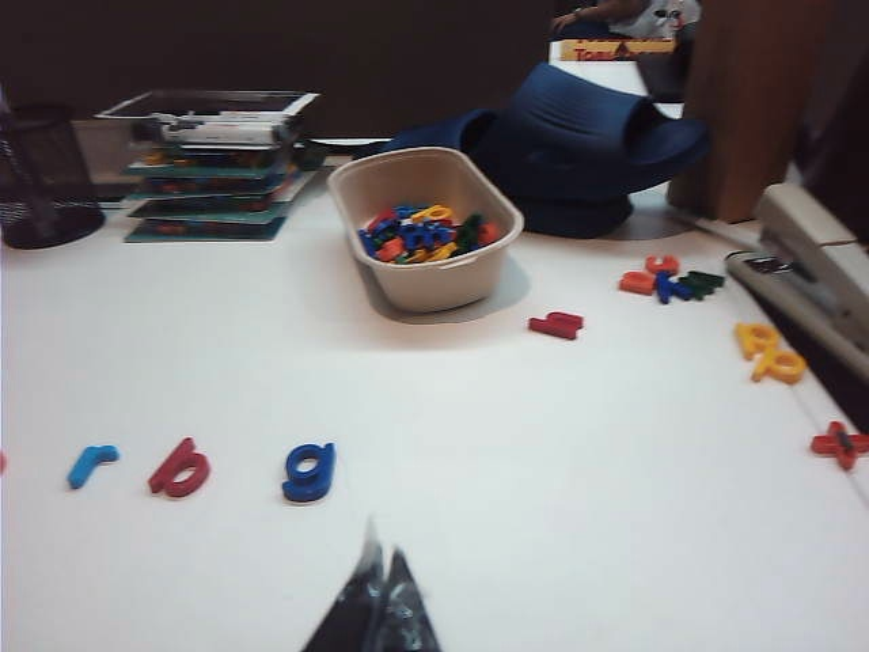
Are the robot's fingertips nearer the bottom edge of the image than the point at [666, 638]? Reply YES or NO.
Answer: NO
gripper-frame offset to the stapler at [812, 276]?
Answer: 23.6 cm to the right, 9.7 cm down, 29.1 cm forward
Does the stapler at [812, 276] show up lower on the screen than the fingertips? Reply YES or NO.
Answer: NO
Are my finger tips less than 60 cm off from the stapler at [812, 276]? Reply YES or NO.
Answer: YES
